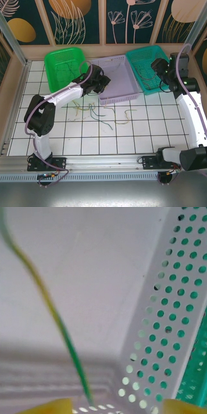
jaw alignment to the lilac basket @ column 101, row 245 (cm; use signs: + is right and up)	(-1.3, +2.5)
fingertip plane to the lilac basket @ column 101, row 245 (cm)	18.2
